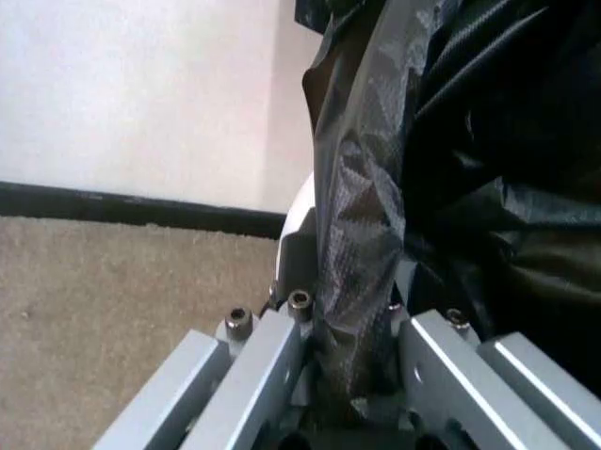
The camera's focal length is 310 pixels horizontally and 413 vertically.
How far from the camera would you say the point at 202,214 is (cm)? 56.6cm
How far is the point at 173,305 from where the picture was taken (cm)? 50.7cm
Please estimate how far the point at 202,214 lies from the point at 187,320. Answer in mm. 149mm
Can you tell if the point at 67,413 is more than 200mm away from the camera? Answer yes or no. Yes
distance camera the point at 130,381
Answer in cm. 43.6cm
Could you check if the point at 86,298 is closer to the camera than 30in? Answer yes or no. Yes
